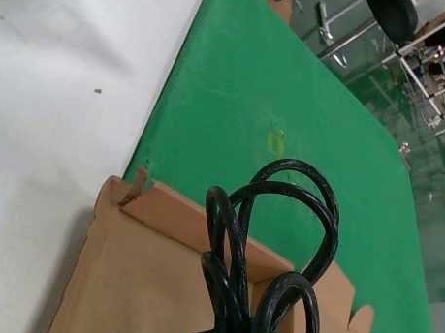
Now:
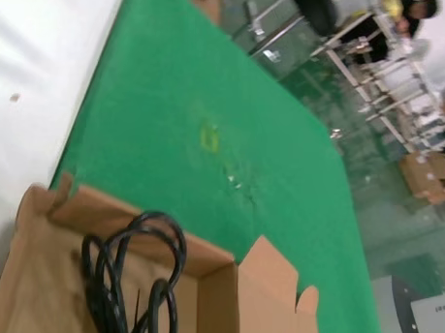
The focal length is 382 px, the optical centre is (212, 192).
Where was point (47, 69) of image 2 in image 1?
[129, 64]
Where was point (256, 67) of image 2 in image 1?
[328, 71]
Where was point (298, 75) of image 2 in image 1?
[365, 82]
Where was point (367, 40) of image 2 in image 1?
[444, 49]
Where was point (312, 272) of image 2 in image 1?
[369, 290]
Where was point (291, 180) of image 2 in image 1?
[354, 192]
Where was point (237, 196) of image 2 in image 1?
[298, 204]
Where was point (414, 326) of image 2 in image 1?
out of view
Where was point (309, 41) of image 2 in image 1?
[381, 47]
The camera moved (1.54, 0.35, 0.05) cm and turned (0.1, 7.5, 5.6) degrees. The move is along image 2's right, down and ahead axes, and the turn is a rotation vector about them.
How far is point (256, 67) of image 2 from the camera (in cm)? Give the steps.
Same point in image 1: (328, 71)
Lens distortion: small
Without the rotation = (328, 71) rotated by (-0.1, -7.5, -5.6) degrees = (263, 67)
Parallax in x = 263 - 256 = 7 px, too small to triangulate
Depth by eye ~ 76.5 cm
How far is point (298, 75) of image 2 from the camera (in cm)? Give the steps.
Same point in image 1: (365, 82)
Lens distortion: small
Without the rotation = (365, 82) rotated by (-0.1, -7.5, -5.6) degrees = (299, 76)
Parallax in x = 299 - 298 = 1 px, too small to triangulate
Depth by eye ~ 357.7 cm
